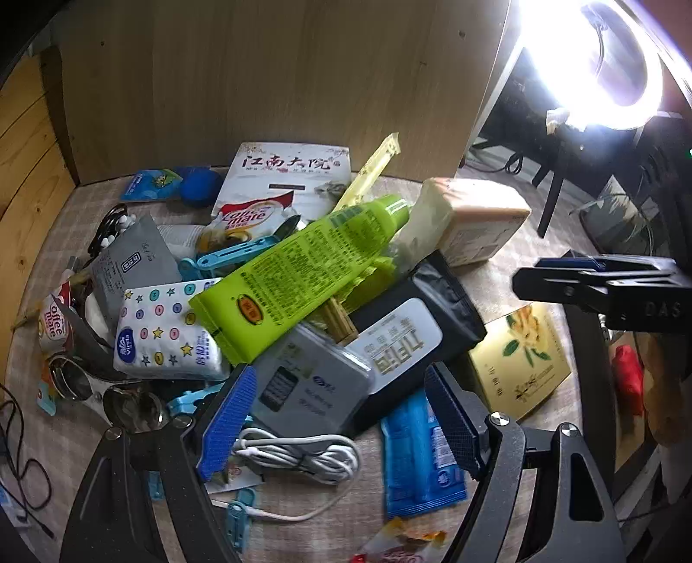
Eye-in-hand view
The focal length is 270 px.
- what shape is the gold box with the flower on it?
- rectangular box
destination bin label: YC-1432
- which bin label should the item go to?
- It should go to the bin labelled YC-1432.
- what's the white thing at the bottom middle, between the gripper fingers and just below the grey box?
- a bundled white cable
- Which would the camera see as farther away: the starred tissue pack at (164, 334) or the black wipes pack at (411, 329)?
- the black wipes pack
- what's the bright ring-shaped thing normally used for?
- It's used to light up a scene, usually for photos or video.
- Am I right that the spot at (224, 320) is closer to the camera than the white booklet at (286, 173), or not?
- yes
